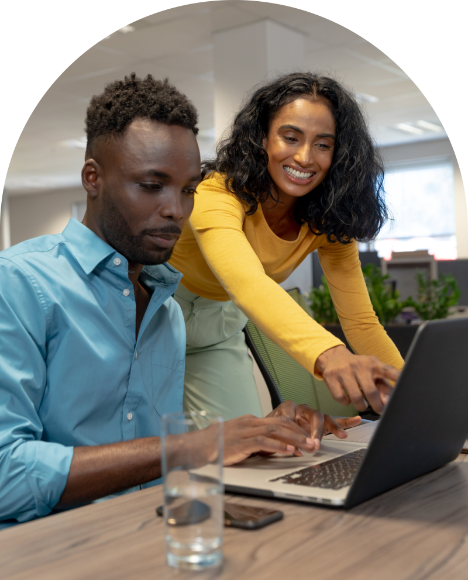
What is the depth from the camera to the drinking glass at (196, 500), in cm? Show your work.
Opposite edges: (191, 411), (193, 569)
Physical size parallel to the image plane ≈ 14.6 cm
Size in the image = √((193 - 191)² + (569 - 411)²) = 158 px
Focal length ≈ 610 px
Distance = focal length × physical size / size in the image = 610 × 14.6 / 158 = 56.4 cm
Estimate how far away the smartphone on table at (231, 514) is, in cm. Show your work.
Opposite edges: (159, 505), (274, 522)
Physical size parallel to the image plane ≈ 12.3 cm
Size in the image = √((274 - 159)² + (522 - 505)²) = 116 px
Distance = focal length × physical size / size in the image = 610 × 12.3 / 116 = 64.7 cm
